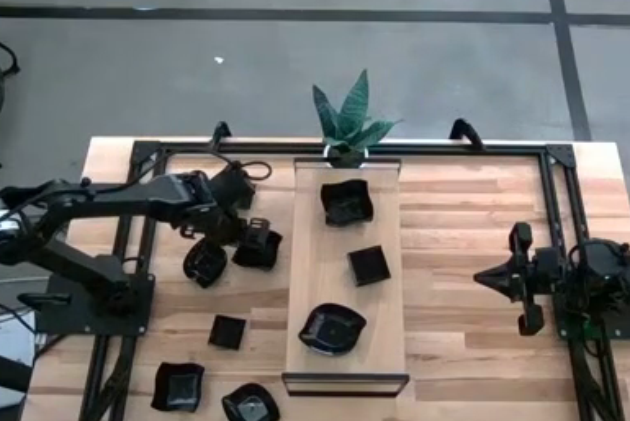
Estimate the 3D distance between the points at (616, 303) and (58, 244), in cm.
91.8
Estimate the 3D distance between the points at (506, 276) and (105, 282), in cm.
68.8
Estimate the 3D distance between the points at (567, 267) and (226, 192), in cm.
58.4
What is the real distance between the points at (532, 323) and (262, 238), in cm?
49.1
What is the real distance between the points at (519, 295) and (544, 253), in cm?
8.4
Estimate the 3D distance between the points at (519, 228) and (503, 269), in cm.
7.7
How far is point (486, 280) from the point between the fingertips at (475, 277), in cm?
2.1
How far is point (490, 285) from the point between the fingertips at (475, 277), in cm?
2.8
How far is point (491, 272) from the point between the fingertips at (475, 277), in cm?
2.8
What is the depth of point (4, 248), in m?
0.665
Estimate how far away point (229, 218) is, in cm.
97.6
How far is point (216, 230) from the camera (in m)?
0.947
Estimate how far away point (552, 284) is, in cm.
80.4
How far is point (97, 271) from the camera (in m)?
0.873
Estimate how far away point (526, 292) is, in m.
0.865
